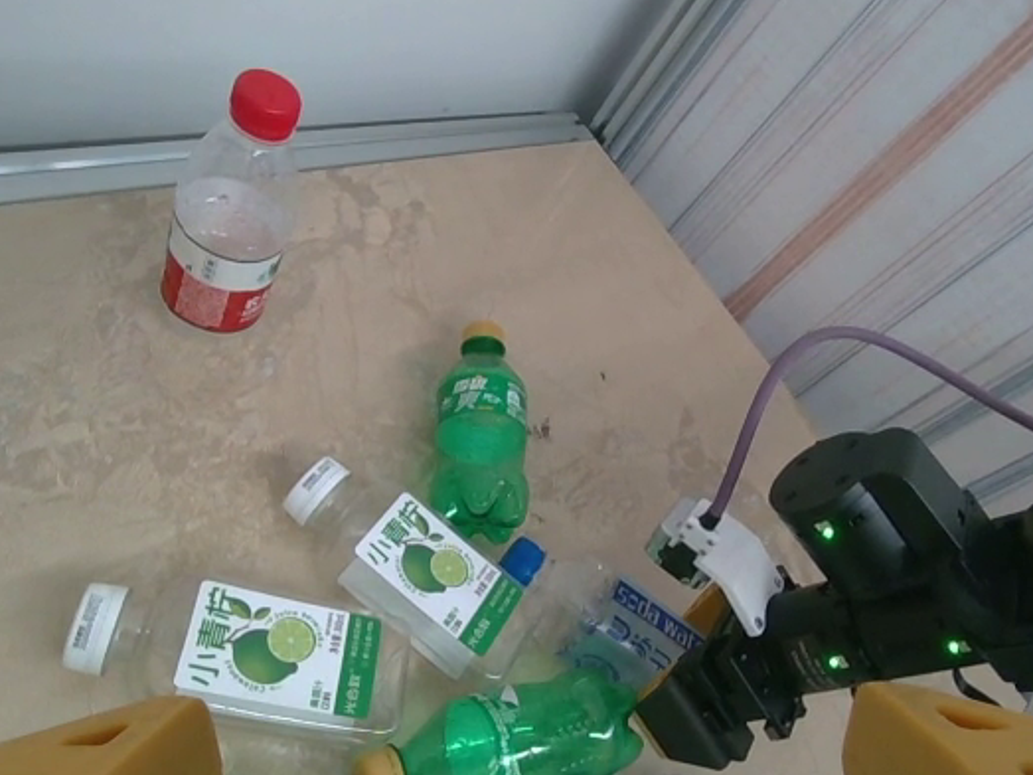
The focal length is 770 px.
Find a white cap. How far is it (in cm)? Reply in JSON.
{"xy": [87, 643], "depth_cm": 33.7}
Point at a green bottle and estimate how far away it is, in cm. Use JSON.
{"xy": [488, 754], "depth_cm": 38.2}
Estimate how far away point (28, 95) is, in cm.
52.5
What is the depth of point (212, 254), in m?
0.416
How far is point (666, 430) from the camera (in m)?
0.654
